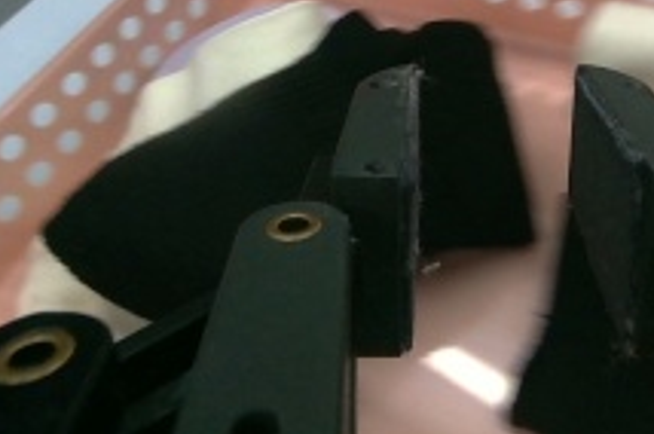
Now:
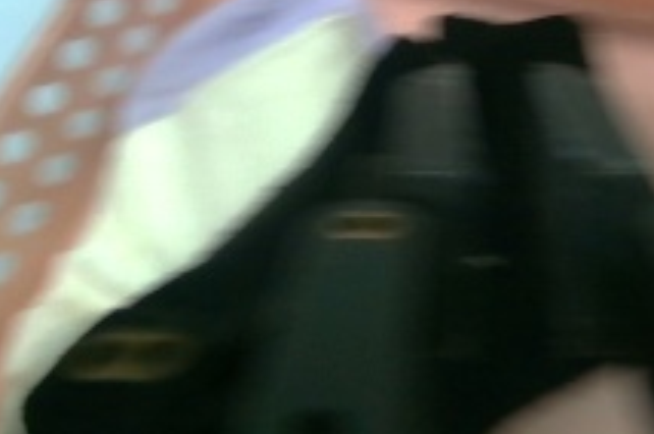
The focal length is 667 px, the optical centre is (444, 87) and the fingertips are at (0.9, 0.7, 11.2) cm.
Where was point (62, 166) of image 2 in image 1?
[105, 109]
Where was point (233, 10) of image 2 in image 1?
[244, 15]
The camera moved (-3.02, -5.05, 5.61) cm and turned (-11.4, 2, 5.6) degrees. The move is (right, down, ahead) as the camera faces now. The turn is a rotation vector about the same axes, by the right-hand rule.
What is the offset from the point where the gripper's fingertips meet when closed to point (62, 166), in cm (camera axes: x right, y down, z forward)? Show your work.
In image 1: (105, 109)
Lens distortion: small
With the camera's turn undone = (105, 109) rotated by (11.4, -2, -5.6) degrees = (69, 10)
Shift in y = 10 − 166 = -156 px
Pixels from centre = 10 − 87 = -77 px
Depth = (focal length × move down − pixels from centre × move ahead) ÷ shift = (667 × (-5.05) − (-77) × 5.61) ÷ (-156) = (-3368.35 − (-431.97)) ÷ (-156) = -2936.38 ÷ (-156) = 18.8 cm
Right of the camera = (x − centre x) × depth ÷ focal length = (62 − 444) × 18.8 ÷ 667 = -10.8 cm
Down from the camera = (y − centre y) × depth ÷ focal length = (166 − 87) × 18.8 ÷ 667 = 2.2 cm
Offset = (right, down, depth) − fingertips = (-10.8, 2.2, 18.8) − (0.9, 0.7, 11.2) = (-11.7, 1.5, 7.6) cm
Between the fingers? no
